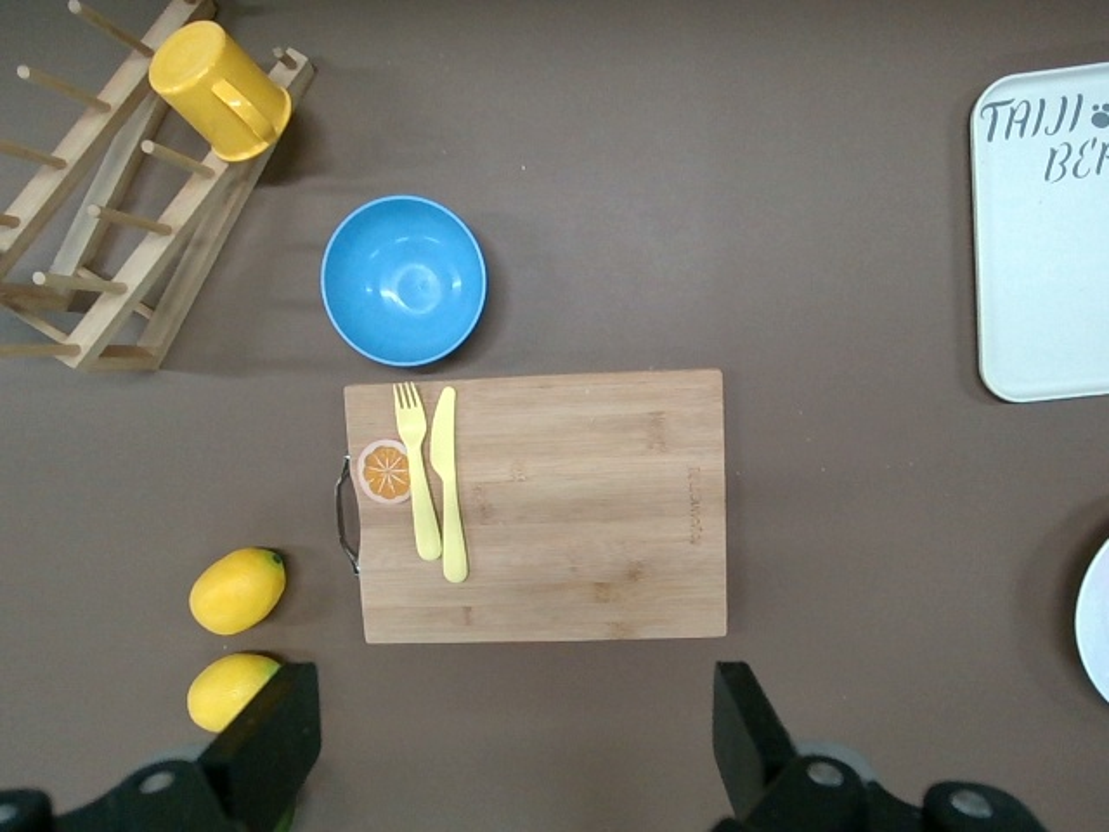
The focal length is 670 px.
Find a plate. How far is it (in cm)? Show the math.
Pixel: (1037, 122)
Edge pixels: (1039, 73), (1039, 399)
Size in the image = 399 − 73 = 326 px
True size ≈ 26.5 cm
Depth = focal length × true size / size in the image = 670 × 26.5 / 326 = 54.5 cm
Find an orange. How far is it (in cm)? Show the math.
Pixel: (383, 463)
Edge pixels: (380, 441), (385, 503)
Size in the image = √((385 − 380)² + (503 − 441)²) = 62 px
True size ≈ 5.5 cm
Depth = focal length × true size / size in the image = 670 × 5.5 / 62 = 59.4 cm
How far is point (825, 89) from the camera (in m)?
0.551
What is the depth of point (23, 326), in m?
0.600
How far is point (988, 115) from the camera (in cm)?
54.4
